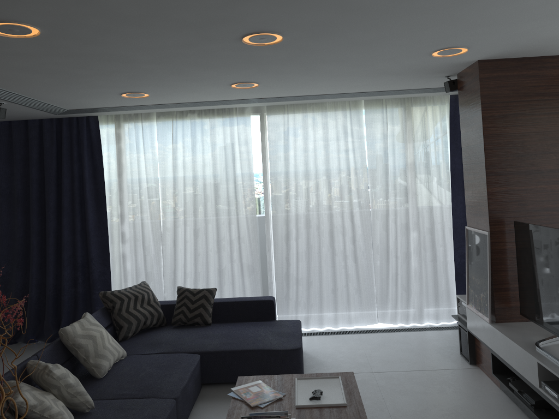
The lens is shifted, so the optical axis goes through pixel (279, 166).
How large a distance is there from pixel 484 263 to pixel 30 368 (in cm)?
333

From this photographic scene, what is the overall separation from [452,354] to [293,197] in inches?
88.9

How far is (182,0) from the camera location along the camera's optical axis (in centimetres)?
226

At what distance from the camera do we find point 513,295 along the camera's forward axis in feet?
12.2

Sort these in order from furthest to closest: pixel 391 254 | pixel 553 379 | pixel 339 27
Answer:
pixel 391 254
pixel 553 379
pixel 339 27

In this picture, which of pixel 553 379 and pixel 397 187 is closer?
pixel 553 379

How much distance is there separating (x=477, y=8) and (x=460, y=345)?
3151mm

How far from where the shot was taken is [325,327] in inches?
214

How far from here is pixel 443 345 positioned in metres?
4.71

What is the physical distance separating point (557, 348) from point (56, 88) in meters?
4.16

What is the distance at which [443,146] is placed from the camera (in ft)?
17.8

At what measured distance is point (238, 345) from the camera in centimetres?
410

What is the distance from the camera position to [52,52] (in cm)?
298

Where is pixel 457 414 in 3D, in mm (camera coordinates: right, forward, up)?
(1239, 3351, -1724)

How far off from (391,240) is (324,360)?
5.33 ft

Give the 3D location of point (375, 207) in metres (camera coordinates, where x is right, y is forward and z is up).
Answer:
(1.08, 5.44, -0.46)

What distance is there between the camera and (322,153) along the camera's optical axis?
550 centimetres

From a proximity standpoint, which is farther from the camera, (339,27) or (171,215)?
(171,215)

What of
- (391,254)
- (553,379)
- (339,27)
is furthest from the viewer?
(391,254)

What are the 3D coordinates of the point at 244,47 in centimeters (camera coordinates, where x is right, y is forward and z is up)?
(-23, 309, 76)

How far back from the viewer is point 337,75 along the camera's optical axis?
4.08 metres

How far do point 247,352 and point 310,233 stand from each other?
5.70 feet

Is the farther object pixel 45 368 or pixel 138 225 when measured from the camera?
pixel 138 225
